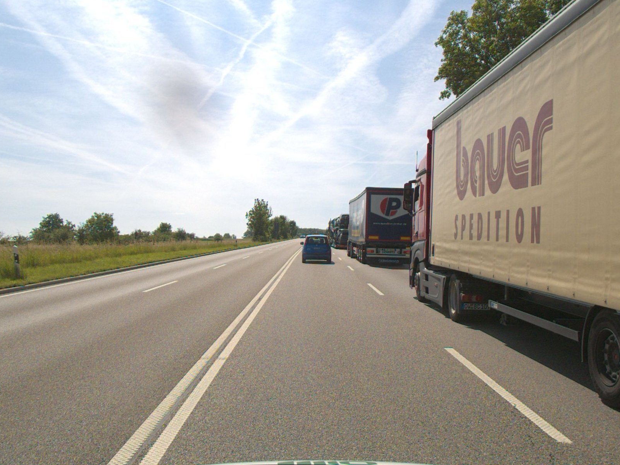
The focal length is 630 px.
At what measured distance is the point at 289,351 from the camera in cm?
841

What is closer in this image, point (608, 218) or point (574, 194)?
point (608, 218)

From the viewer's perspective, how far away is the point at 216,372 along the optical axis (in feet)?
23.2

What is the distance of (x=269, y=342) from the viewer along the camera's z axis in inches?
356

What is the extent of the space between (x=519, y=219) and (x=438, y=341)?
83.7 inches

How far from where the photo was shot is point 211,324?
35.1ft

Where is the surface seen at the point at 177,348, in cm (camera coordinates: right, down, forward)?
(-183, 152, 861)

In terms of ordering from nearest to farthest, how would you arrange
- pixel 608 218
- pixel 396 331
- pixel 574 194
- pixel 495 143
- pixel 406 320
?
1. pixel 608 218
2. pixel 574 194
3. pixel 495 143
4. pixel 396 331
5. pixel 406 320

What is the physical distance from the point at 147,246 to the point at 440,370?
33151 mm

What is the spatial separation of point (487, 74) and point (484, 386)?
509 cm

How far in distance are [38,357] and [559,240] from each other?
6399mm

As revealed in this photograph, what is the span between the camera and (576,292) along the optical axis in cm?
662

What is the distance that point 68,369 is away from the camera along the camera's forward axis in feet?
23.5

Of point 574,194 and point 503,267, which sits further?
point 503,267

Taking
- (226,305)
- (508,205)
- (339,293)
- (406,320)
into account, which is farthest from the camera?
(339,293)

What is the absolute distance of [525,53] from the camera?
8.19 metres

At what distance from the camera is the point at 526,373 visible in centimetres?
729

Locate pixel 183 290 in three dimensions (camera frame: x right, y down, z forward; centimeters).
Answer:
(-351, 154, 1725)

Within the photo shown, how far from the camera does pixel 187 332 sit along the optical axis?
9915 millimetres

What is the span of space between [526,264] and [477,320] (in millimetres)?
3169

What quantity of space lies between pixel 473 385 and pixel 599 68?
3.35m

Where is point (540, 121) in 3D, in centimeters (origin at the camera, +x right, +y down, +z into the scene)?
(281, -130, 772)

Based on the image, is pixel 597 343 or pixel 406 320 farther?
pixel 406 320
